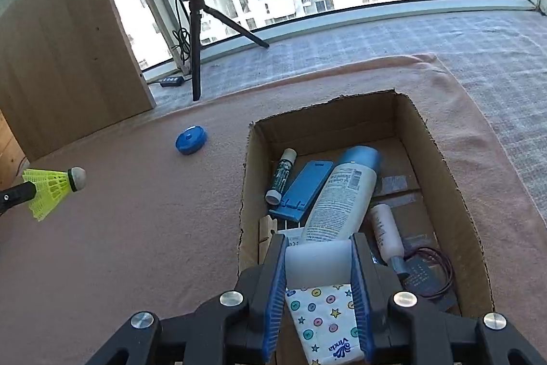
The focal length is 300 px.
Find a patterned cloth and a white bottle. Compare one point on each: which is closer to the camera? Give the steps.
Patterned cloth: at (544, 75), depth ≈ 37.5 cm
White bottle: at (338, 210), depth ≈ 24.5 cm
Compare the depths: 24.5 < 37.5
Answer: white bottle
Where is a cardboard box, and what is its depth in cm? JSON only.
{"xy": [416, 182], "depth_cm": 29.2}
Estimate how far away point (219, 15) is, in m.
0.491
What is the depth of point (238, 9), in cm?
58.3
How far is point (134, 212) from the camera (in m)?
0.358
